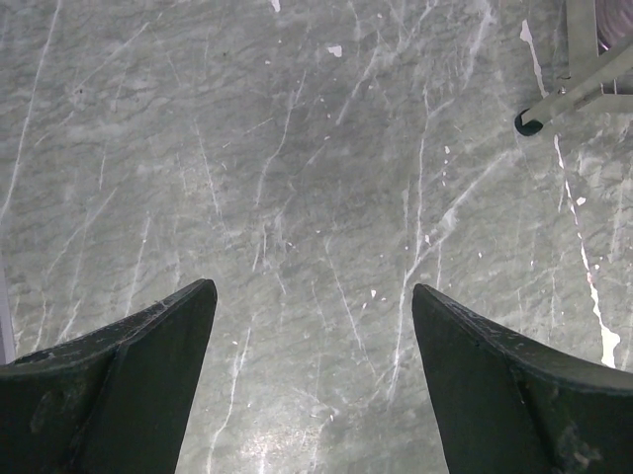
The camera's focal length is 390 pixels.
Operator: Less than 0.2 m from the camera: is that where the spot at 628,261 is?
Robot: no
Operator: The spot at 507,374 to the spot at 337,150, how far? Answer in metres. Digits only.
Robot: 0.285
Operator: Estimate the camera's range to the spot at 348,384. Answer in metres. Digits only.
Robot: 0.330
